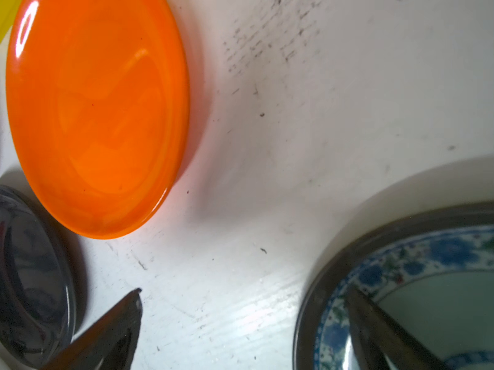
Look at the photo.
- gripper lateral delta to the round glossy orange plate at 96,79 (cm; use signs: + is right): -9.4
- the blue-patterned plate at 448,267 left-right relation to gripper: right
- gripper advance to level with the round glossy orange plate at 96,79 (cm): 8.7
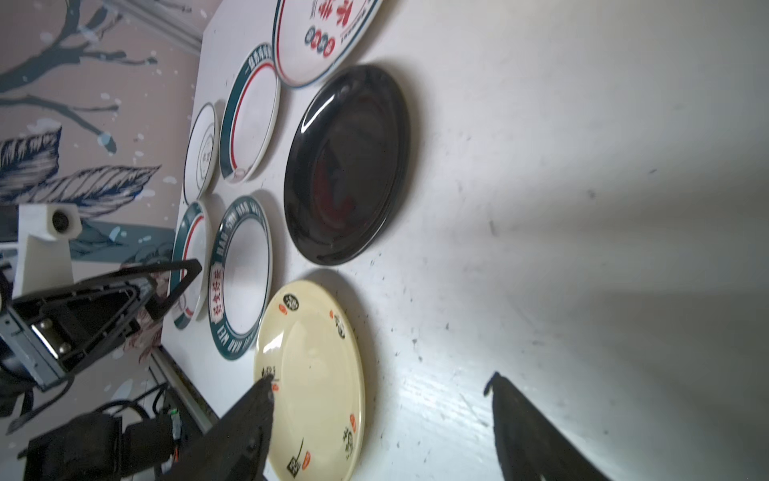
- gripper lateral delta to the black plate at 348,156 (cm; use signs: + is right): -2.6
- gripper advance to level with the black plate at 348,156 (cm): 17.0
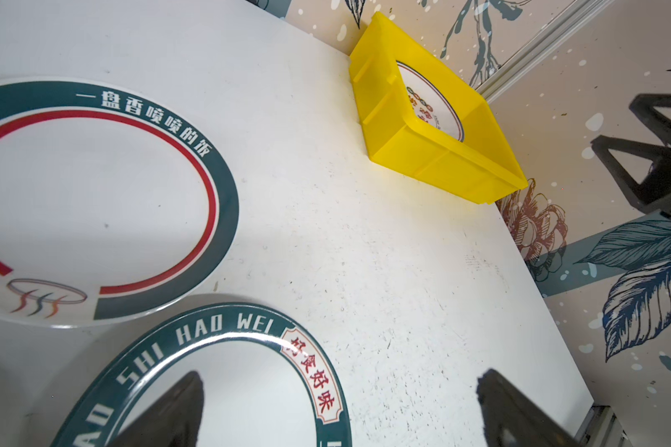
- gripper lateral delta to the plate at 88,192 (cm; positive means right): -18.0
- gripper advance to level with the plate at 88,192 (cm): 13.3
